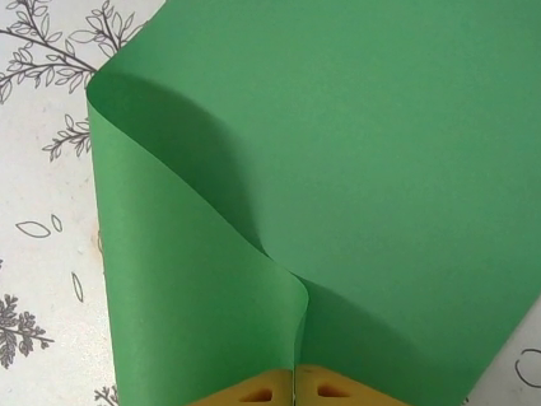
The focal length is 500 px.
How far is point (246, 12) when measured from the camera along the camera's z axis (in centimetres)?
10.9

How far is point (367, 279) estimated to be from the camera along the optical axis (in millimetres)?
94

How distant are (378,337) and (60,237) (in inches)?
2.90

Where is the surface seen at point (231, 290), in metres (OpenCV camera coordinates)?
(-0.008, 0.018, 0.100)

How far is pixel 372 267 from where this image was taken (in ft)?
0.310

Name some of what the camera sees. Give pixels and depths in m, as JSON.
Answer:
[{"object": "sheet", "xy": [418, 138], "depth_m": 0.095}]

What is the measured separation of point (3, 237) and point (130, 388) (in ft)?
0.161

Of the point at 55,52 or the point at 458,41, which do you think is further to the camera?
the point at 55,52

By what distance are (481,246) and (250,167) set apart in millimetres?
48

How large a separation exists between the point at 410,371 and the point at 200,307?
1.65 inches

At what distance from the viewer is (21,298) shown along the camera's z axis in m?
0.116

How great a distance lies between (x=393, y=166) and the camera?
9.6 centimetres

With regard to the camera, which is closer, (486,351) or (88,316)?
(486,351)

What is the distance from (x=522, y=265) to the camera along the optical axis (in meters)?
0.088

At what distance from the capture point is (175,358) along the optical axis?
98 mm

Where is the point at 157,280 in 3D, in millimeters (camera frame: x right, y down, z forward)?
(-23, 15, 101)

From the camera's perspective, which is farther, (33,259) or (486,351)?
(33,259)

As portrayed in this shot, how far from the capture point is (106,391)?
0.351ft
